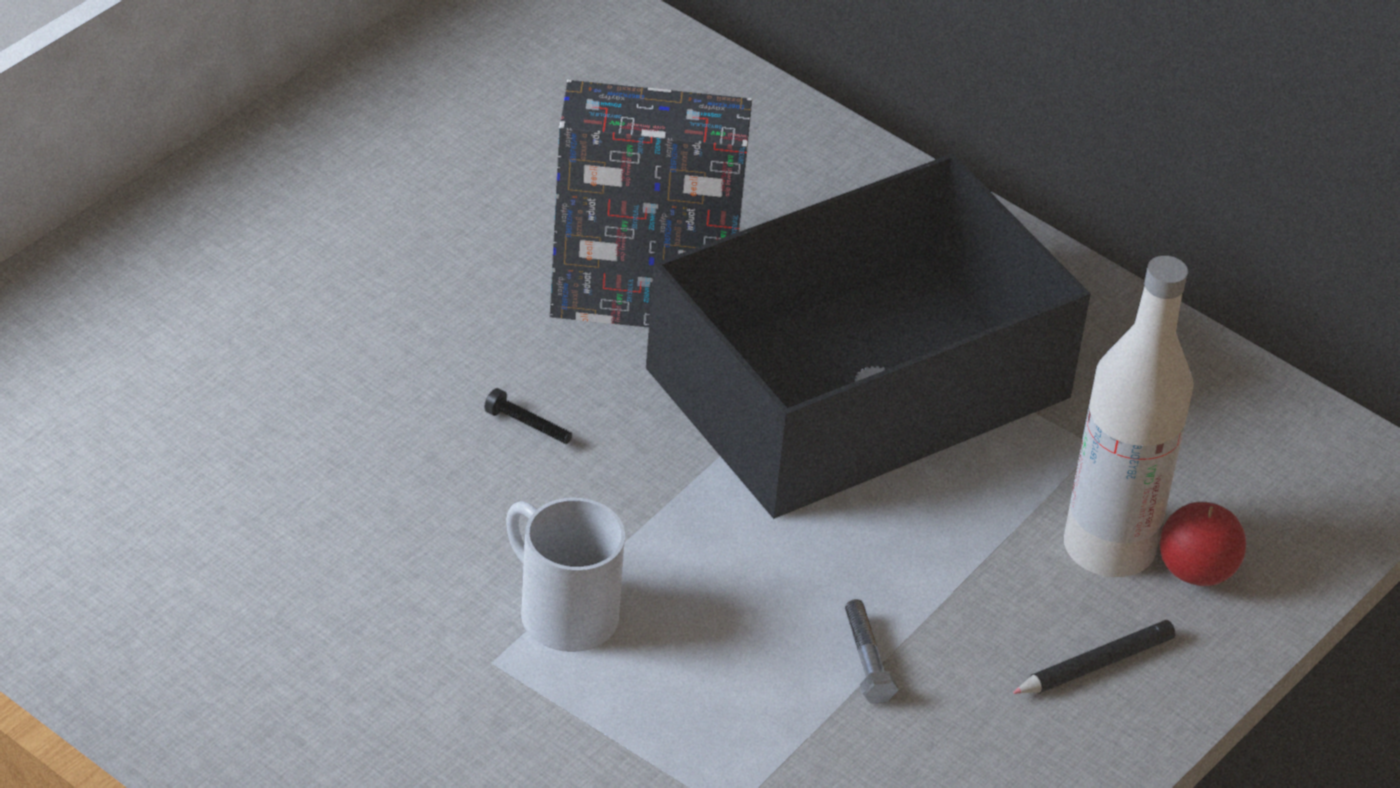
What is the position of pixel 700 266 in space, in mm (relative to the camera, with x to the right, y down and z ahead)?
(0, -106, 3021)

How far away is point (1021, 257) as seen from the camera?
306.8cm

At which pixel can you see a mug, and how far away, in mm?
(569, 571), 2778 mm

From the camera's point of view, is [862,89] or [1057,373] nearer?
[1057,373]

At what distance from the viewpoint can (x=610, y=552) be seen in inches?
112.15

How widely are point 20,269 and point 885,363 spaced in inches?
29.20

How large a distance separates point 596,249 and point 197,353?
1.132 ft

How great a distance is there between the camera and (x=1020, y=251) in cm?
306.6

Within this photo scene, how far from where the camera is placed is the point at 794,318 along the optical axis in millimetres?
3128

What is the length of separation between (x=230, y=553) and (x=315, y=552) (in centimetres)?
6.7

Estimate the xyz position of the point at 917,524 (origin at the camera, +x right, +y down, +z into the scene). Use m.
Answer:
(0.177, 0.106, 2.966)

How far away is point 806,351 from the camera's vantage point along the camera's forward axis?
3099 millimetres

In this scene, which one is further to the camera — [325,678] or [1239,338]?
[1239,338]

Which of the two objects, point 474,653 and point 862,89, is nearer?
point 474,653

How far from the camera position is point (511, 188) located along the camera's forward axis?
3.23 m

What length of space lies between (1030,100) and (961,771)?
790 millimetres

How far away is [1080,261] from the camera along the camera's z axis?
3.21 meters

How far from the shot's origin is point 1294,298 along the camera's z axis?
3.24 meters
